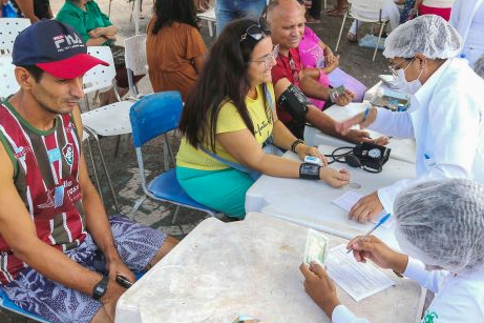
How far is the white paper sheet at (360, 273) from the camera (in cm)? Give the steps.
Opposite edges: (328, 250), (390, 287)
Physical size ≈ 25.9 cm
Apparent size = √((390 − 328)² + (287 − 250)²) = 72 px
Focal length ≈ 470 px
Depth = focal length × physical size / apparent size = 470 × 25.9 / 72 = 169.1 cm
